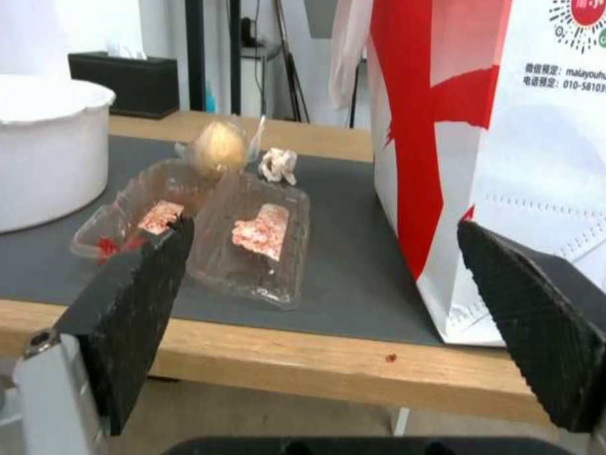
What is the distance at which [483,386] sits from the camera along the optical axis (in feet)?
0.839

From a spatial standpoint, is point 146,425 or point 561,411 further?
point 146,425

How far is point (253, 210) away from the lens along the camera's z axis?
0.395 metres

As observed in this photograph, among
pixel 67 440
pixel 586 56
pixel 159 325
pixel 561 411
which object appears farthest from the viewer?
pixel 586 56

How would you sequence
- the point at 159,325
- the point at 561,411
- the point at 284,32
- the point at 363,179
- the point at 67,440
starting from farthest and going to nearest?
the point at 284,32 → the point at 363,179 → the point at 159,325 → the point at 561,411 → the point at 67,440

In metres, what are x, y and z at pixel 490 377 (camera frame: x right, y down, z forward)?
(0.154, 0.093, 0.262)

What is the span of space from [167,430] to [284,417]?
38.0 cm

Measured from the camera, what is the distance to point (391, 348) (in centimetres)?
27.3

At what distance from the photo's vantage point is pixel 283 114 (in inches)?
123.51

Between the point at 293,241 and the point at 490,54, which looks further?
the point at 293,241

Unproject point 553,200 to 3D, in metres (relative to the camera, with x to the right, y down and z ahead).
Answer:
(0.178, -0.014, 0.227)

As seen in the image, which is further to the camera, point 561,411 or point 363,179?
point 363,179

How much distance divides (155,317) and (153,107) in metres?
0.751

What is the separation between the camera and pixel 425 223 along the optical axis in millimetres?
272

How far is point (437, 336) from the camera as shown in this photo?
0.286 m

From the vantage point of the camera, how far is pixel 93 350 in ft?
0.226

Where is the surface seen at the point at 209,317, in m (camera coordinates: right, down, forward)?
(-0.083, 0.059, 0.282)

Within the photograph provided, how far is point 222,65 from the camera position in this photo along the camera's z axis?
4.825 ft

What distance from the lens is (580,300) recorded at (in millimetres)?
75

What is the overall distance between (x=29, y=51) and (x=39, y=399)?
1074mm

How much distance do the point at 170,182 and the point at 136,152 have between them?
17.9 centimetres

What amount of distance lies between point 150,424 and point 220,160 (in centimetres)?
87.0

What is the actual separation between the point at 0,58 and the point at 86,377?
1.123m
